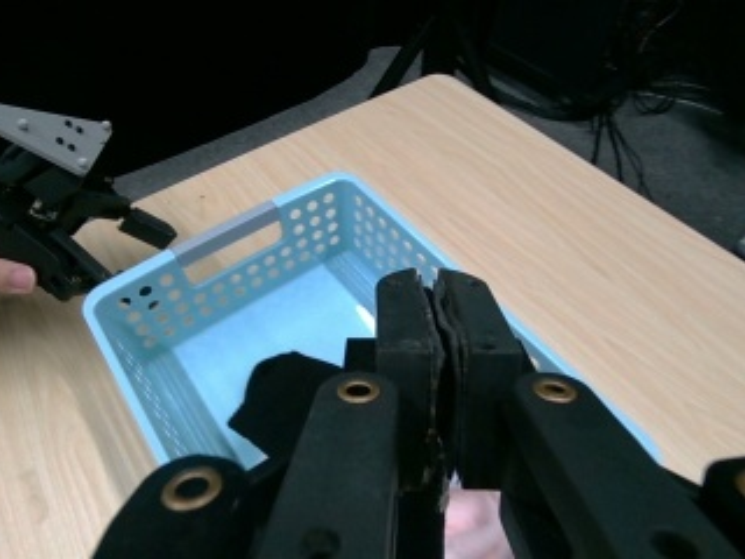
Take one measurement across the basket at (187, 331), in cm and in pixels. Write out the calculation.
Physical span: about 21.1 cm
Edges: (125, 399), (434, 245)
Apparent span = sqrt((434 - 125)^2 + (399 - 245)^2) = 345 px
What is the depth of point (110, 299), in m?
0.324
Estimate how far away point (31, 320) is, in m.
0.406
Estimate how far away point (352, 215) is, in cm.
41.5
